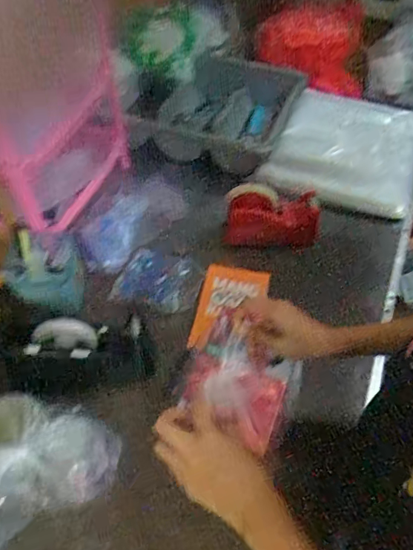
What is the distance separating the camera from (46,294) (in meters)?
0.703

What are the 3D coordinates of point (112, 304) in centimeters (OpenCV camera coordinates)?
(-14.3, 4.5, 69.1)

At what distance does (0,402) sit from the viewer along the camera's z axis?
1.756 ft

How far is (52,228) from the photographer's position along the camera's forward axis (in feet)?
2.620

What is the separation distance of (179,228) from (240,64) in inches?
16.89

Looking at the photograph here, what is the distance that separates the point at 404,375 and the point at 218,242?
365mm

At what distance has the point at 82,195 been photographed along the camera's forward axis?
2.711 ft

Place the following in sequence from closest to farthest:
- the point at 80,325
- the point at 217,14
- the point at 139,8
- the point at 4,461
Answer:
the point at 4,461 → the point at 80,325 → the point at 139,8 → the point at 217,14

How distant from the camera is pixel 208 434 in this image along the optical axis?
44.3 cm

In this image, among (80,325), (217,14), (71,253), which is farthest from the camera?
(217,14)

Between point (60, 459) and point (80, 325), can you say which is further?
point (80, 325)

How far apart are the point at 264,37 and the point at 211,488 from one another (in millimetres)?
924

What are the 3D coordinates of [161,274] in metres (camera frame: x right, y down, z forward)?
(-0.073, -0.001, 0.742)

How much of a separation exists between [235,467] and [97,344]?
0.270m

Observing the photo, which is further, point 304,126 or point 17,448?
point 304,126

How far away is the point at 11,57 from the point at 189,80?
1.484 ft

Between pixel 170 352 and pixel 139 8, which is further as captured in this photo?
pixel 139 8

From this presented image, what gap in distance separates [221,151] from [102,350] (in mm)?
466

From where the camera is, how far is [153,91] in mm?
1008

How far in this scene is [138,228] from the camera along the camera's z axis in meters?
0.793

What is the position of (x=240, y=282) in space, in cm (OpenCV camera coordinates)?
(5.5, 1.3, 75.0)

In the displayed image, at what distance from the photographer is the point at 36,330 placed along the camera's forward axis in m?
0.590

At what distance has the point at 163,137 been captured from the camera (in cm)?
91.7
